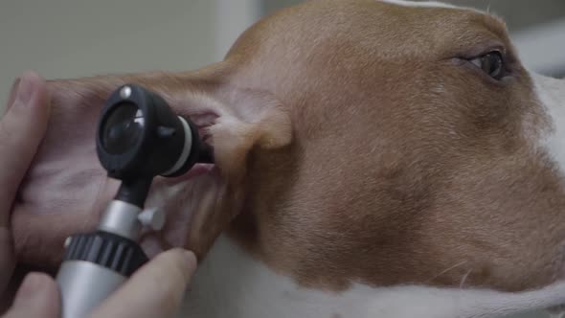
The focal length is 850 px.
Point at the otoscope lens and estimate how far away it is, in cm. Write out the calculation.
Position in the image: (123, 128)
Opposite edges: (111, 153), (134, 105)
Apparent size = √((134 - 111)² + (153 - 105)²) = 53 px
Physical size ≈ 2.0 cm
Depth = focal length × physical size / apparent size = 850 × 2.0 / 53 = 32.1 cm
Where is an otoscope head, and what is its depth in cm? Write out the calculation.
Position in the image: (146, 141)
Opposite edges: (104, 107), (184, 172)
Apparent size = √((184 - 104)² + (172 - 107)²) = 103 px
Physical size ≈ 3.9 cm
Depth = focal length × physical size / apparent size = 850 × 3.9 / 103 = 32.2 cm
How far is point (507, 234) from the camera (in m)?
0.41
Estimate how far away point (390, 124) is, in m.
0.41
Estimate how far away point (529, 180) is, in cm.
41.3
